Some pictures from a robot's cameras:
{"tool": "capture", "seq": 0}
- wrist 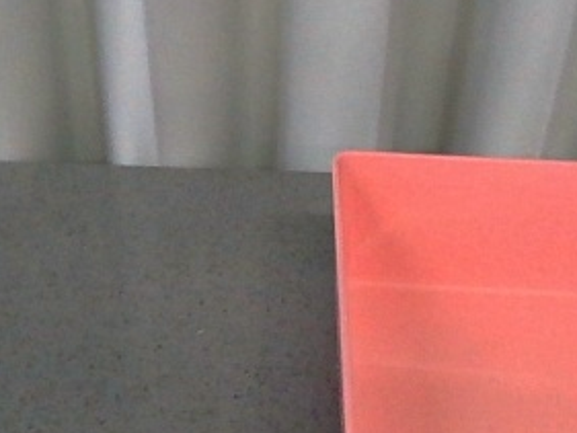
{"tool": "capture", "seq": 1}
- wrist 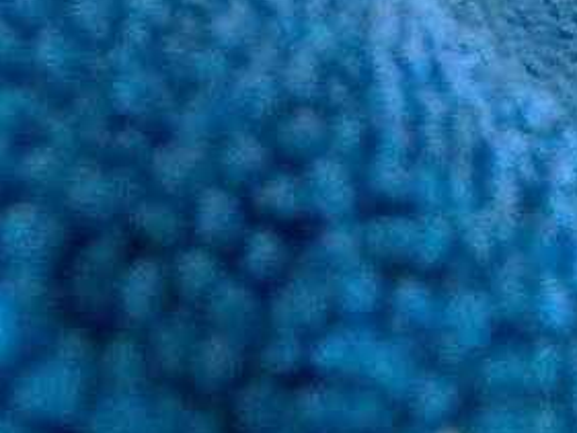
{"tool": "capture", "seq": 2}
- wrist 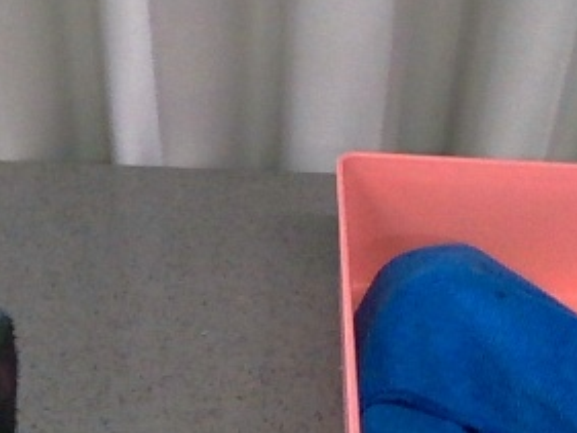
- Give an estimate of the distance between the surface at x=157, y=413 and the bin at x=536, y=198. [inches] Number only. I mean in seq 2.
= 12
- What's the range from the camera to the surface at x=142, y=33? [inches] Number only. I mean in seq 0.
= 26
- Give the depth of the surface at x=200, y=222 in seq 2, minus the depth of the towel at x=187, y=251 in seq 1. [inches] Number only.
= 24
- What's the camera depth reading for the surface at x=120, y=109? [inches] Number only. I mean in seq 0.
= 28
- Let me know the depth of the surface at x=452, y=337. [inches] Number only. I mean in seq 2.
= 18
